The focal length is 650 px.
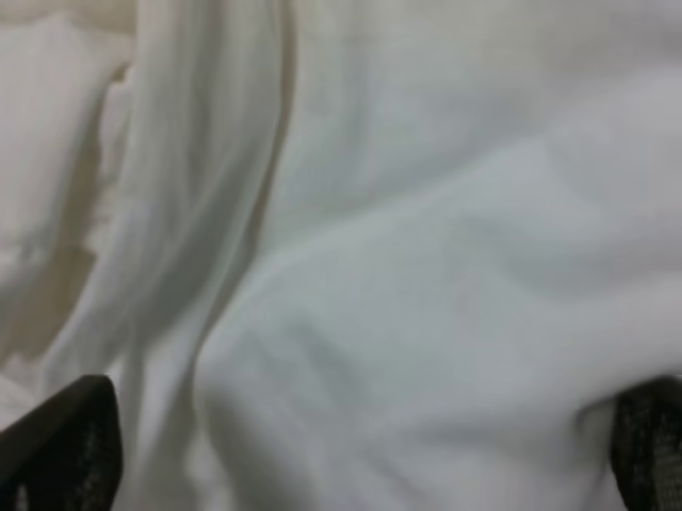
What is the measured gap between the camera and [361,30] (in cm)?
15.7

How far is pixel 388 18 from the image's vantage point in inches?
6.18

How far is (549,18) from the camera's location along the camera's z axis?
0.15 m
